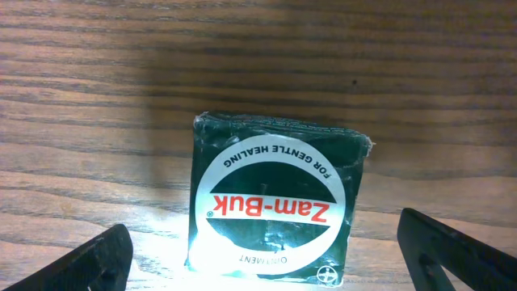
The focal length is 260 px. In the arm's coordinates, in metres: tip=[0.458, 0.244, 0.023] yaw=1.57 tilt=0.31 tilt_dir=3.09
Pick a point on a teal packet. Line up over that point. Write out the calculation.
Teal packet: pixel (277, 166)
Spot straight below the gripper: (255, 237)
Error right in the picture ≈ 0.008 m
Error up in the picture ≈ 0.027 m
Picture right, in the arm's axes = (cos(yaw), sin(yaw)) = (cos(1.57), sin(1.57)) = (0.001, 1.000)
Picture up, in the arm's axes = (-sin(yaw), cos(yaw)) = (-1.000, 0.001)
Move = error right × picture right + error up × picture up = 0.008 × (0.001, 1.000) + 0.027 × (-1.000, 0.001) = (-0.027, 0.008) m
Target = tip + move = (0.458, 0.244) + (-0.027, 0.008) = (0.431, 0.252) m
Length of the move = √((-0.027)² + 0.008²) = 0.028 m
Lined up already (within 0.02 m)? 0.028 ≥ 0.02, so no
